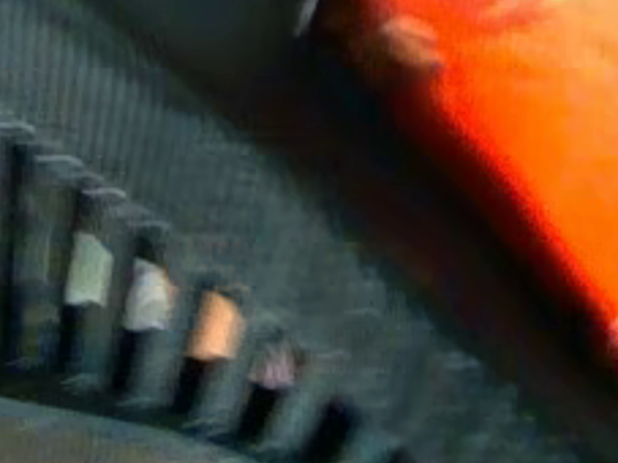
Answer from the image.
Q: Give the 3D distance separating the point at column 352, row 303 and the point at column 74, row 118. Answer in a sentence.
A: I get 16 mm.
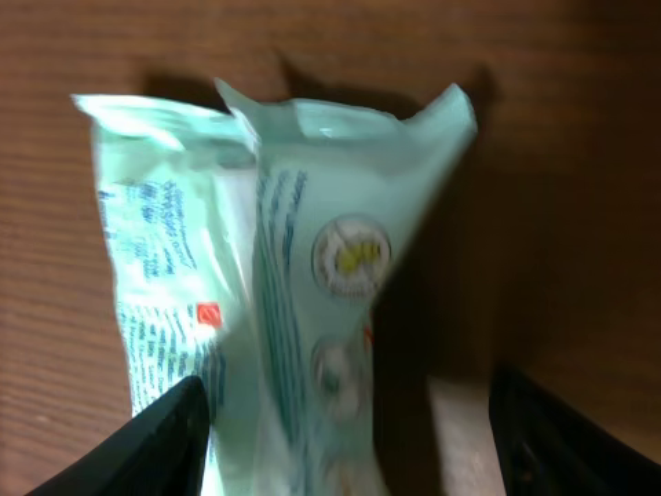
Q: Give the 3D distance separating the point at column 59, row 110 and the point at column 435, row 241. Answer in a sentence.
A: I get 104 mm.
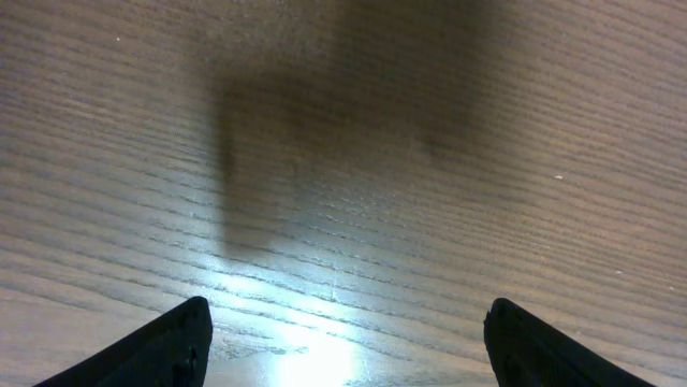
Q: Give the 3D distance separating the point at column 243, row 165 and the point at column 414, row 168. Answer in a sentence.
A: I get 69 mm.
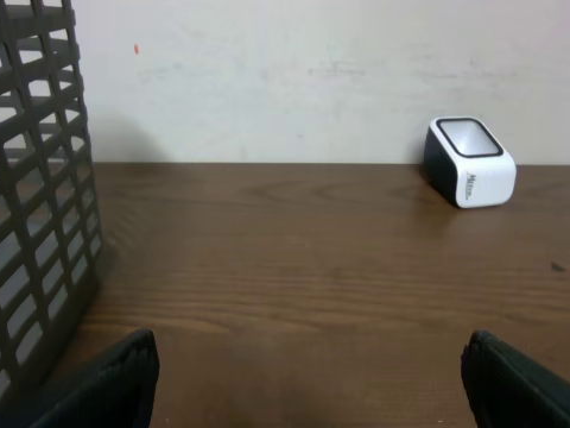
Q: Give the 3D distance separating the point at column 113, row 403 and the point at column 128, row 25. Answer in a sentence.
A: I get 563 mm.
